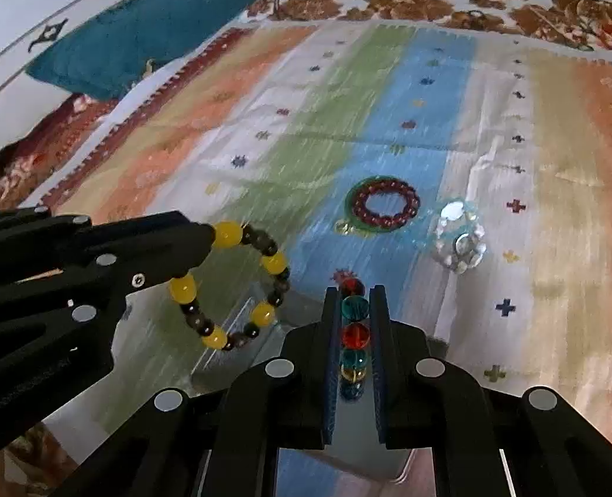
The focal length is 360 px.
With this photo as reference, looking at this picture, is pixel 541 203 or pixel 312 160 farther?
pixel 312 160

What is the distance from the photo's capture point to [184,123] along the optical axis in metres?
0.536

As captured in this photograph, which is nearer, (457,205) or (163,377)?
(163,377)

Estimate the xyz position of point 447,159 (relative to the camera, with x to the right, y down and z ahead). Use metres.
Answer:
(0.156, -0.098, 0.370)

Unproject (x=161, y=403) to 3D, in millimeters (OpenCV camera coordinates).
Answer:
(-33, 35, 72)

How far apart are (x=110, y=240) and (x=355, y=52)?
1.907 feet

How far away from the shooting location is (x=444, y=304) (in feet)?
0.909

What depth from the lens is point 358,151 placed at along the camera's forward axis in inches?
16.25

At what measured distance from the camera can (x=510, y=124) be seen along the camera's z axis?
382 mm

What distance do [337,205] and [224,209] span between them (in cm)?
12.6

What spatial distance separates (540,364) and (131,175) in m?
0.539

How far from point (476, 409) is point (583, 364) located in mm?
237

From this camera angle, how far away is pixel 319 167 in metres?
0.411

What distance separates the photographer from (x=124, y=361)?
292 mm

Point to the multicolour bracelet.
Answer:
[354, 341]

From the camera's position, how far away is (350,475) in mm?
212

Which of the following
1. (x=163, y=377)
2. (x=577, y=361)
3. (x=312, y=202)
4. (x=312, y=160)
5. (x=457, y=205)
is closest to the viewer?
(x=577, y=361)

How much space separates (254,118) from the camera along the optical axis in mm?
499
